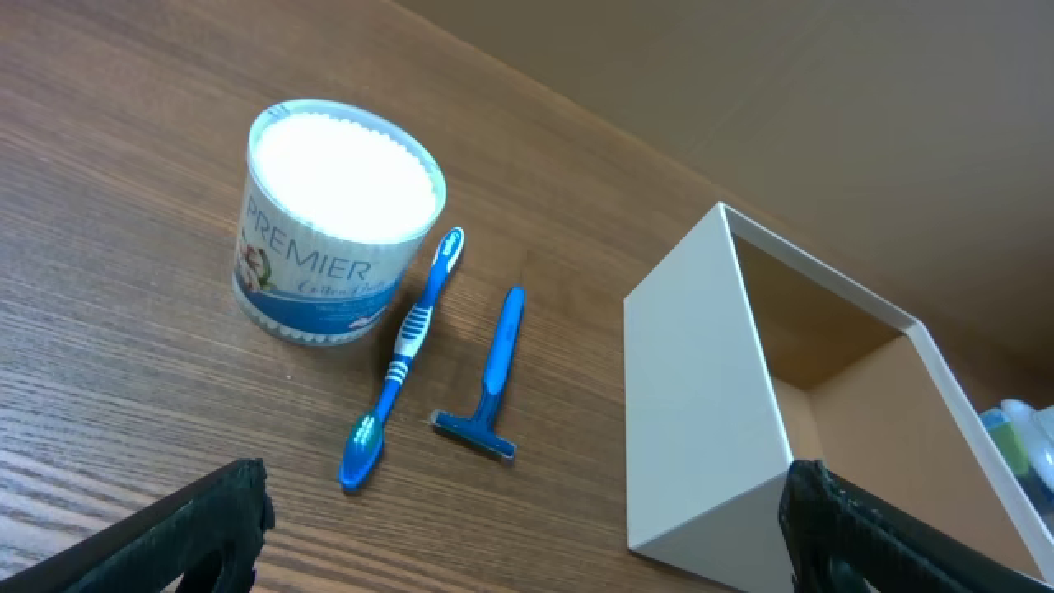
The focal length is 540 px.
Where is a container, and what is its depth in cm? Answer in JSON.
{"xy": [313, 279], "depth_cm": 21.7}
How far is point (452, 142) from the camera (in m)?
0.419
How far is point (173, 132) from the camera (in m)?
0.291
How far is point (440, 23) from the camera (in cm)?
54.1
